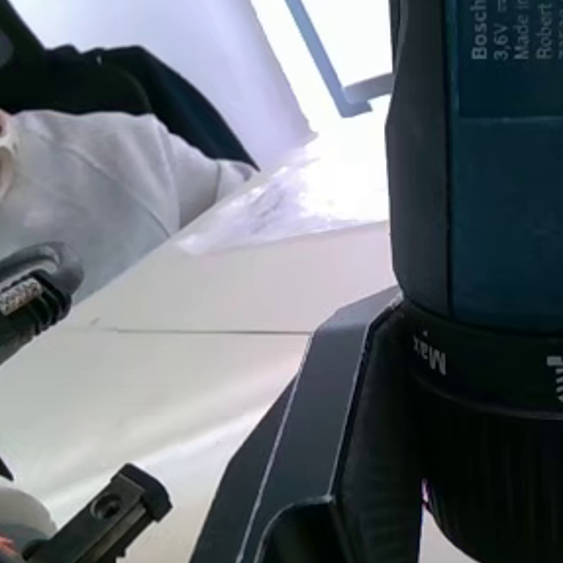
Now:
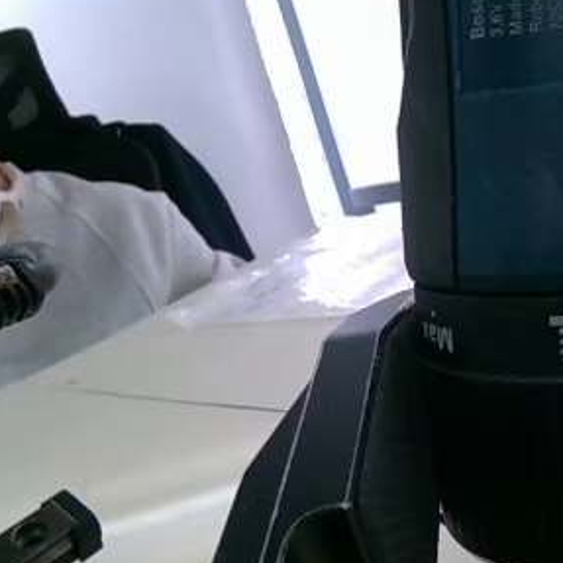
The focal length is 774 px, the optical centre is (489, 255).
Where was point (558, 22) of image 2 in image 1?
moved
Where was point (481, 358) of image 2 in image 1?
moved
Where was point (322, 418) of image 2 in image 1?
on the gripper
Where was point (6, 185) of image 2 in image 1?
out of view
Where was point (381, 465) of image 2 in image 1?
on the gripper
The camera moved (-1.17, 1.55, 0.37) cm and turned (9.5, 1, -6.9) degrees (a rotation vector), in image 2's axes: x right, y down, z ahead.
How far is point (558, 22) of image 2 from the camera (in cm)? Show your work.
In image 1: it moved, so can't triangulate
Depth ≈ 7.2 cm
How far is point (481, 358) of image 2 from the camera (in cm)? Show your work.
In image 1: it moved, so can't triangulate
Depth ≈ 7.9 cm
